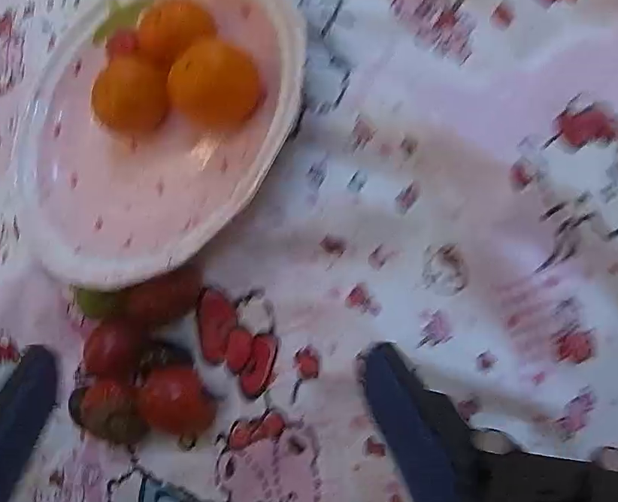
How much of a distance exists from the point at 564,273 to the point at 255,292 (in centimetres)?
12.5

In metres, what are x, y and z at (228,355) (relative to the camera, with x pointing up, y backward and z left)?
(-0.046, -0.197, 0.034)

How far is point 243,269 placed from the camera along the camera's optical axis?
0.20 m

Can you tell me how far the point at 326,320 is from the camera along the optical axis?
7.04 inches

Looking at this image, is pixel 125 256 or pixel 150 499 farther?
pixel 125 256

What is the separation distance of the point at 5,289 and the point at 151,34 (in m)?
0.18

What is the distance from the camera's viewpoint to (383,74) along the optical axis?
18.4 centimetres

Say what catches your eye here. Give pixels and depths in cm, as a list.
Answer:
- plate [140,194]: 23.5 cm
- oranges [207,81]: 19.1 cm

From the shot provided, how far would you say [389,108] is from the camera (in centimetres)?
17.2

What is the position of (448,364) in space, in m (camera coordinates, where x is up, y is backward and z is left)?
(-0.039, -0.153, -0.049)

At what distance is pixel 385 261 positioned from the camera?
0.17 m

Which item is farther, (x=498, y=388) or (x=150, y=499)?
(x=150, y=499)

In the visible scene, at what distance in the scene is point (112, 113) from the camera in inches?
8.41

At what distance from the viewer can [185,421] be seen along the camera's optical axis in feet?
0.58

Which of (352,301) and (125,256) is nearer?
(352,301)

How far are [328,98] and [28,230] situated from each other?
0.18 meters

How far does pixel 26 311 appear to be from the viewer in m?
0.24

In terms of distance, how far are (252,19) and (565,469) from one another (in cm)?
23.1
